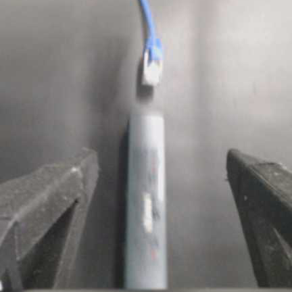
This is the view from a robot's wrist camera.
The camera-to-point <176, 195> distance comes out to 294mm.
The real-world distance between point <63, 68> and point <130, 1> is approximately 73mm.
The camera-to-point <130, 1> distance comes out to 322mm.
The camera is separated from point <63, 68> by 308mm.
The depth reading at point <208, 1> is 331mm.
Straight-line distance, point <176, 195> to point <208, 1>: 154mm.
